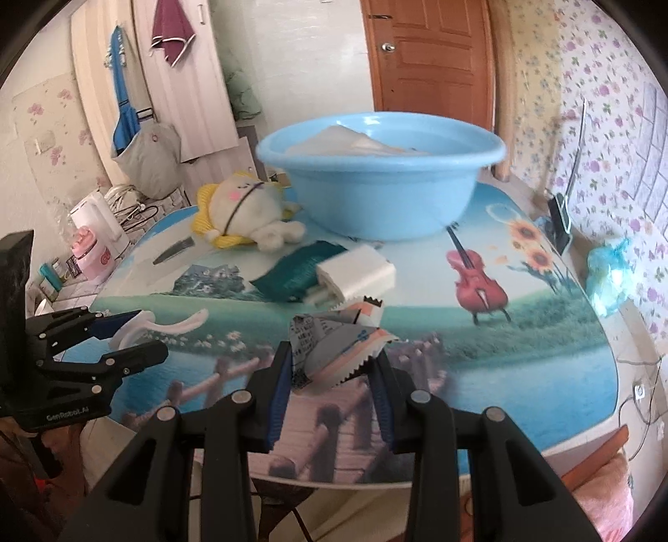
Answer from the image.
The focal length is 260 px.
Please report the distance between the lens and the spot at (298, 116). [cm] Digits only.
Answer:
135.3
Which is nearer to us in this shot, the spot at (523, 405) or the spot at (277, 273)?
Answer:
spot at (523, 405)
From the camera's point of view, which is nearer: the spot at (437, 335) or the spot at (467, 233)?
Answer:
spot at (437, 335)
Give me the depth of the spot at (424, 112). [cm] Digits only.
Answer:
132.9
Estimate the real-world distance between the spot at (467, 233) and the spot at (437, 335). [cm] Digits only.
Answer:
13.3
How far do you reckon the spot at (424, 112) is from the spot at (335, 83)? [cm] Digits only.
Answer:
60.4
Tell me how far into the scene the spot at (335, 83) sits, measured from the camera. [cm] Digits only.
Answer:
120.6
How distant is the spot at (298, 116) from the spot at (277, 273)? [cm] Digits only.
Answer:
154.0
